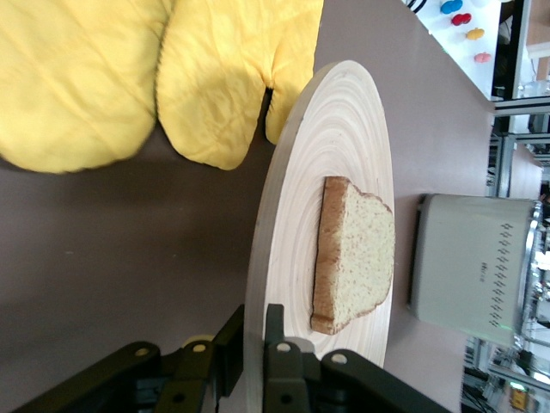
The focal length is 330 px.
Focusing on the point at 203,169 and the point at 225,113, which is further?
the point at 203,169

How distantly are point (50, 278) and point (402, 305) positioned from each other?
584mm

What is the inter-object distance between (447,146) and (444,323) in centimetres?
38.7

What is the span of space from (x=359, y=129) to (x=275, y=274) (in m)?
0.149

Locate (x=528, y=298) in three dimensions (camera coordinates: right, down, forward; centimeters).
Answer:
(39.0, 13.8, 51.4)

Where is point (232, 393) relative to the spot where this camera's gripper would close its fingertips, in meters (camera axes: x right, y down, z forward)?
(-0.030, 0.100, 0.128)

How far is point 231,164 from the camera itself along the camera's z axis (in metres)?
0.245

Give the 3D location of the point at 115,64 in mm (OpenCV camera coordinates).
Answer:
(-87, -78, 178)

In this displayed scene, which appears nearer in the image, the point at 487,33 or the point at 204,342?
the point at 204,342

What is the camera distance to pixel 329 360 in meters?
0.110

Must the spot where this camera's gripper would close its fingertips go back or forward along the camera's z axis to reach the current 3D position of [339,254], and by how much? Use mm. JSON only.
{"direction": "forward", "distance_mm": 68}

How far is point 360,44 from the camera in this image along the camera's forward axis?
407mm

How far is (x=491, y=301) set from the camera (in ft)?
1.758

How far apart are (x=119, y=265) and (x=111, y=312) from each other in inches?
1.16

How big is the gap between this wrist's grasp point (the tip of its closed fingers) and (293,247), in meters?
0.063

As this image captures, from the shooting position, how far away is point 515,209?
0.526 m

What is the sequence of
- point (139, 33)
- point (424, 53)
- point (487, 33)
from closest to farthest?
point (139, 33) < point (424, 53) < point (487, 33)

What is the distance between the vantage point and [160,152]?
0.220m

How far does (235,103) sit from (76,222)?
125 mm

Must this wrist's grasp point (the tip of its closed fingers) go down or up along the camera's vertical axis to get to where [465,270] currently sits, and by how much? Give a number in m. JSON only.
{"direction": "down", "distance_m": 0.040}

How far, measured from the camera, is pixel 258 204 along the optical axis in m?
0.298

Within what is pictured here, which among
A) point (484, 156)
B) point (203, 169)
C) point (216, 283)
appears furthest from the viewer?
point (484, 156)

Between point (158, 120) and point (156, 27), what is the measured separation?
0.054m

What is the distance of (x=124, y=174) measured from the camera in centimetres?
20.3

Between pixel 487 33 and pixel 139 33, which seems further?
pixel 487 33

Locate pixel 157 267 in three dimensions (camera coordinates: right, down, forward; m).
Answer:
(-0.082, 0.039, 0.226)

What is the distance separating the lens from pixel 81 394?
0.309 feet
